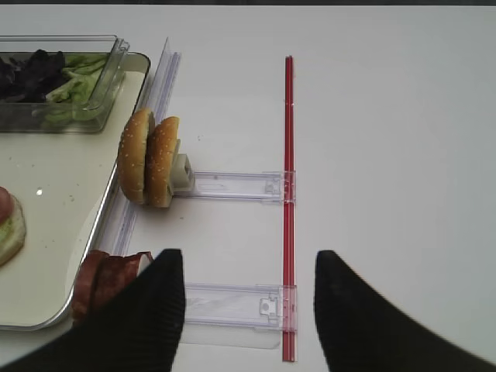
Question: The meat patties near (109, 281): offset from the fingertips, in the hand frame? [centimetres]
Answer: 10.7 to the left, 11.0 down and 14.4 forward

